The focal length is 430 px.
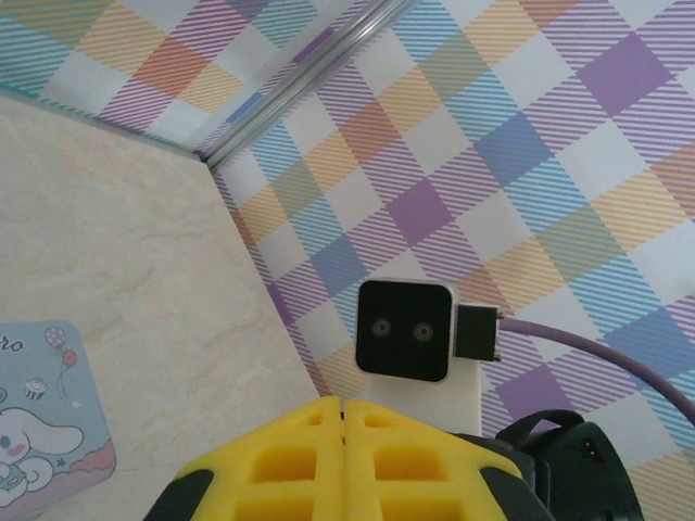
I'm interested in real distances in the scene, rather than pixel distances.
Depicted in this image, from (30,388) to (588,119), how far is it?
0.742 meters

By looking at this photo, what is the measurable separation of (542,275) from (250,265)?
1.603 ft

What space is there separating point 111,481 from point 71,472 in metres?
0.107

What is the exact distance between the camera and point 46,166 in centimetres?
51.1

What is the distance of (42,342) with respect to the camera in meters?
0.318

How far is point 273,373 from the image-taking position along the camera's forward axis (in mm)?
654

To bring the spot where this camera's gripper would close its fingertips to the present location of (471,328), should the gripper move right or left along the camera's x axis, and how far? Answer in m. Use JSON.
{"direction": "right", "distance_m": 0.053}

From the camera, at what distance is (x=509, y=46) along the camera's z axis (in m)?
0.680

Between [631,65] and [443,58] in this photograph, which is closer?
[631,65]

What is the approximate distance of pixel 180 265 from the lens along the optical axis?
0.615 metres

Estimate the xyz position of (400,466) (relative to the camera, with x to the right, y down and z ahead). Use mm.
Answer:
(10, 34, 71)

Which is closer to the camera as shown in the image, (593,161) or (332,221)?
(593,161)

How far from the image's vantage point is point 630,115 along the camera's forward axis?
0.612 metres

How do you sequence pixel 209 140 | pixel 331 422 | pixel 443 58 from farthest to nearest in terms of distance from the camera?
pixel 209 140
pixel 443 58
pixel 331 422

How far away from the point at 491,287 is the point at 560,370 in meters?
0.160

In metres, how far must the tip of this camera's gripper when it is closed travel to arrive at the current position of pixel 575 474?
0.173

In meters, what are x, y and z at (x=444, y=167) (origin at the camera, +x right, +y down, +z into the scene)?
(0.174, -0.159, 0.717)

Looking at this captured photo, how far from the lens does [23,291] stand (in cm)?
40.5

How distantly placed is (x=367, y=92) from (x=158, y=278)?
48.8 centimetres

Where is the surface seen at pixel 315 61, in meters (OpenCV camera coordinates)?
(-0.048, -0.371, 0.784)

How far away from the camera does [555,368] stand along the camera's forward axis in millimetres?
642

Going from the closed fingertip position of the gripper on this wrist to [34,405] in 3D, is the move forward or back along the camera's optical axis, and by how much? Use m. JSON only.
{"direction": "forward", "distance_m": 0.199}

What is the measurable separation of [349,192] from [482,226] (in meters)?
0.245

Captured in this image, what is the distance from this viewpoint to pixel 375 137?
2.518 ft

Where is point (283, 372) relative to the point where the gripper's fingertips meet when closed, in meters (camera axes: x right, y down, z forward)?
(-0.092, 0.142, 0.587)

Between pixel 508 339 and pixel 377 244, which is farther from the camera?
pixel 377 244

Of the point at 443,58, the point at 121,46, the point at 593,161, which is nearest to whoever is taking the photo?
the point at 121,46
